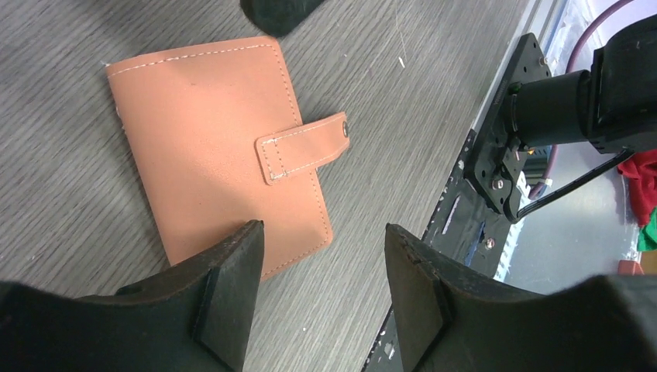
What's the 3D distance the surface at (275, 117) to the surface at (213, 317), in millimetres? about 94mm
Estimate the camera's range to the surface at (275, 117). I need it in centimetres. about 15.2cm
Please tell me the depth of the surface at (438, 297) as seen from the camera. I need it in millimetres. about 76mm
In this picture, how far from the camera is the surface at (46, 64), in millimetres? about 125mm
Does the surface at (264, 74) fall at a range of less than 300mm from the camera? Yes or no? yes
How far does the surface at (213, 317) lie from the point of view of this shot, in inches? about 3.3in
